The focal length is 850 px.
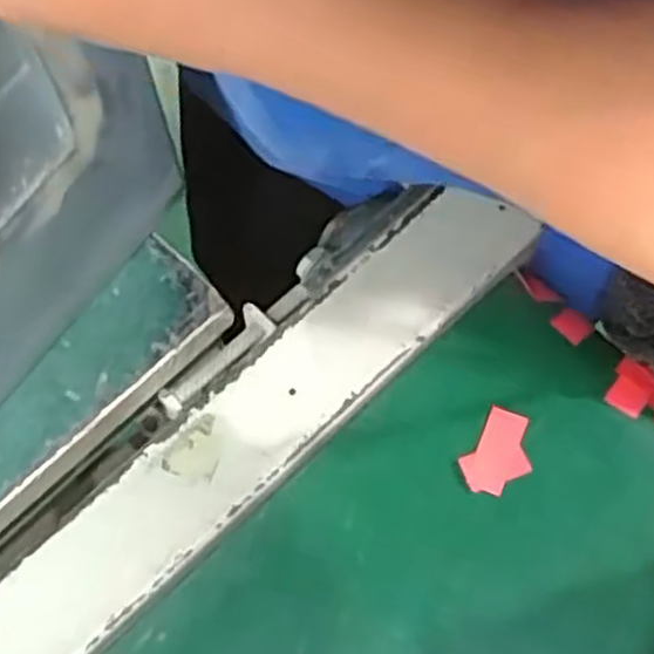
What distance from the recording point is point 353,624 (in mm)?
327

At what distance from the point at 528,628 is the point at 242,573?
117 millimetres

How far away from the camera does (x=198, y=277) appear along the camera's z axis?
400 mm

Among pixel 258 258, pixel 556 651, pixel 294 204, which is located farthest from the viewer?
pixel 258 258

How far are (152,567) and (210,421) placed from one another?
0.065 m

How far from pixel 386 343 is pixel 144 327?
0.363 feet

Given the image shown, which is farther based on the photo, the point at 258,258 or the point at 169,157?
the point at 258,258

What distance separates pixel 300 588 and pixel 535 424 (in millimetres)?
120

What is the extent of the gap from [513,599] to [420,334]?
0.118m

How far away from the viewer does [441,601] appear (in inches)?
12.99

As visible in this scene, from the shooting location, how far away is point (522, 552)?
338 mm

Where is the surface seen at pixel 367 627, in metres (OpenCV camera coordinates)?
(0.016, 0.120, 0.326)

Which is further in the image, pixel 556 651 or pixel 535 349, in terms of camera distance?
pixel 535 349

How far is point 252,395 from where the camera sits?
361mm

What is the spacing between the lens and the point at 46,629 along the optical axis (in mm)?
321

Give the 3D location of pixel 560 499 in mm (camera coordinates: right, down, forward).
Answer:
(96, 72, 345)

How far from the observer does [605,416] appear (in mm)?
357

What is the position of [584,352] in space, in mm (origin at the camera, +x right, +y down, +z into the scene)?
(113, 12, 378)

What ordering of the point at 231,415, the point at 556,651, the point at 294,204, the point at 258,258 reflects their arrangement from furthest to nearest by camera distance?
the point at 258,258 > the point at 294,204 > the point at 231,415 > the point at 556,651

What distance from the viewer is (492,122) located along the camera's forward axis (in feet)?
0.497

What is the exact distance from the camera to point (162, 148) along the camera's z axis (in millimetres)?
380

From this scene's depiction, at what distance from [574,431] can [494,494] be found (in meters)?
0.043

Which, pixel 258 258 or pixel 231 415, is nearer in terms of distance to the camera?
pixel 231 415
